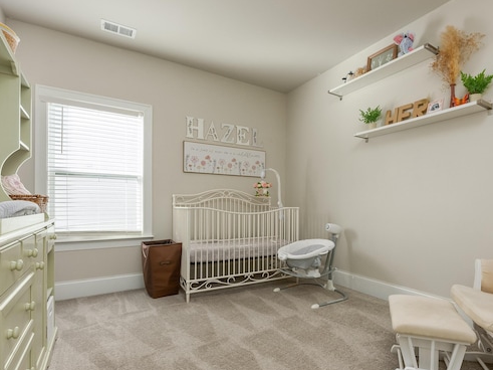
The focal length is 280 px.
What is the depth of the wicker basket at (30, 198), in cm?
162.1
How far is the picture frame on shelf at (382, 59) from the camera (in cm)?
256.9
